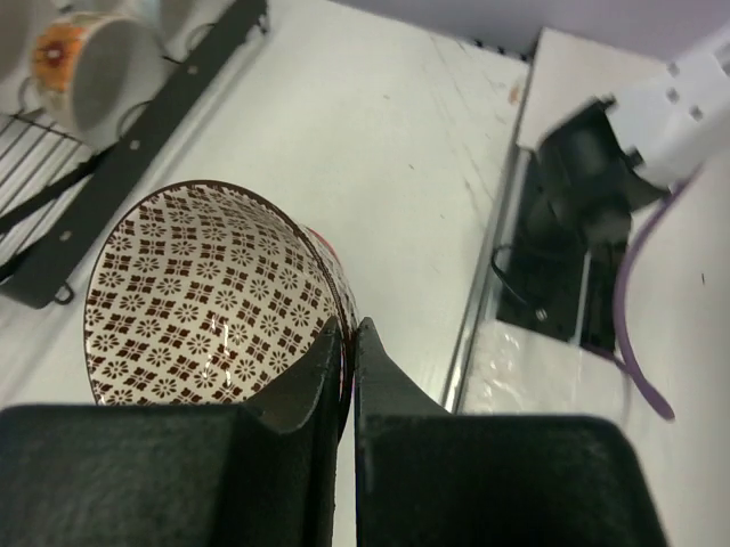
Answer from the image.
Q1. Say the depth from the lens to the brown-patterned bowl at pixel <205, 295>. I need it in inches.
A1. 6.9 in

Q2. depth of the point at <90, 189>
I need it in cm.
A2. 35.1 cm

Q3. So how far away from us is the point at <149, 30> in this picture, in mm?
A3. 389 mm

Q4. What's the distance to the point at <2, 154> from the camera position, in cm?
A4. 41.3 cm

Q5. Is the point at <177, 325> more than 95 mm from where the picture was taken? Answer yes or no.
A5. yes

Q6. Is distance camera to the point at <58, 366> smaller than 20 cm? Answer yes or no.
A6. no

